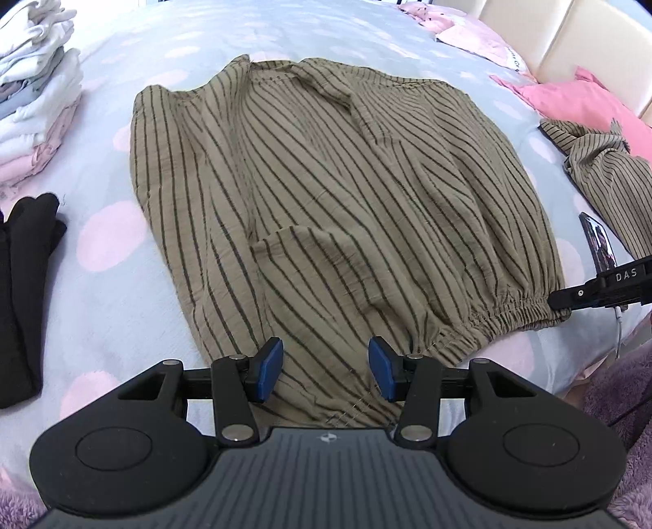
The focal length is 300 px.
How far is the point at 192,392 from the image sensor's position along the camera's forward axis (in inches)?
3.49

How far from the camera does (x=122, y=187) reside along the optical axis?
0.22 m

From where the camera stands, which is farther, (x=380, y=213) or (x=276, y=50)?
(x=276, y=50)

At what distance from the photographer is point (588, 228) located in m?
0.31

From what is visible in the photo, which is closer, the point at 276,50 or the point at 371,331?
the point at 371,331

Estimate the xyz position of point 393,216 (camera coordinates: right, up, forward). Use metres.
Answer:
(0.047, 0.047, 0.222)

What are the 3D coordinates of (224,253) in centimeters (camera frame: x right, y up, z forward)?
(-6.7, 1.6, 18.0)

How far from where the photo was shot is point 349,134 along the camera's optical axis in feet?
0.89

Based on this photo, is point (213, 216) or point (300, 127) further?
point (300, 127)

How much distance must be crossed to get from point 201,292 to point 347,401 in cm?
11.2

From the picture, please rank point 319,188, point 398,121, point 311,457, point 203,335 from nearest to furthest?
point 311,457, point 203,335, point 319,188, point 398,121

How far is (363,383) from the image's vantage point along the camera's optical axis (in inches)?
6.57

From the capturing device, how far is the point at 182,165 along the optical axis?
0.23 meters

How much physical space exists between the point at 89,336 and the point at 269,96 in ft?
0.97

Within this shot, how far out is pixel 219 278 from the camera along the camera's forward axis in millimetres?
174

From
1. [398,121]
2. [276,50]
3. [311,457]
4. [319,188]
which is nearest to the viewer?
[311,457]

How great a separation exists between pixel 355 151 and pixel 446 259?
12.9cm

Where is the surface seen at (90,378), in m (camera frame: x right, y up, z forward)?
(-0.162, -0.067, 0.145)

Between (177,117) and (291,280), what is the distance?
0.739ft

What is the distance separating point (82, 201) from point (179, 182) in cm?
11.4

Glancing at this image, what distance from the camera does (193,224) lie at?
0.664 ft

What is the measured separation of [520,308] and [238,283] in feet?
0.72

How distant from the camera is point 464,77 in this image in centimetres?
54.5
